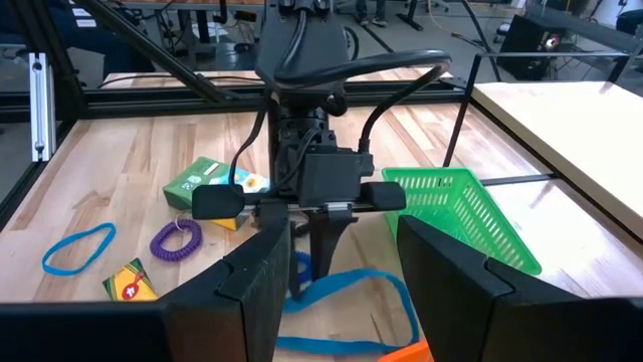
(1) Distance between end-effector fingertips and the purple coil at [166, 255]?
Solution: Approximately 0.284 m
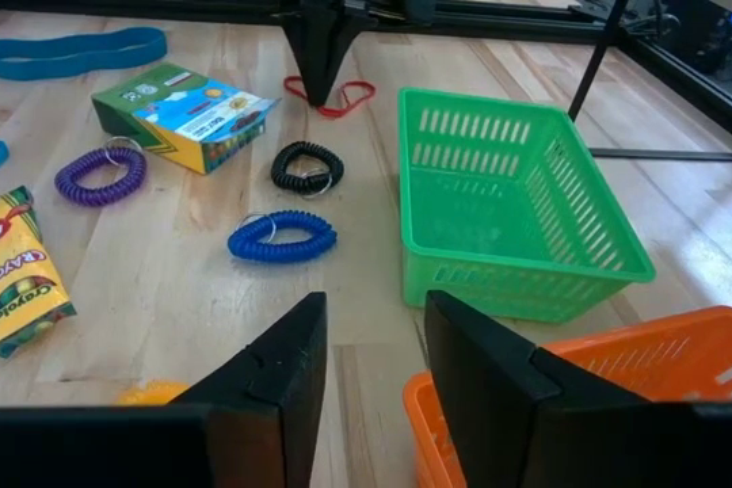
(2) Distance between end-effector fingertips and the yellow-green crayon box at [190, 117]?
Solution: Approximately 0.243 m
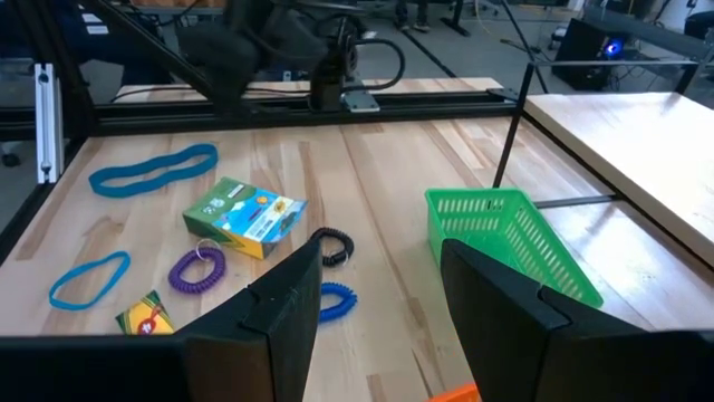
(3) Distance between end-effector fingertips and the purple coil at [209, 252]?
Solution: Approximately 0.302 m
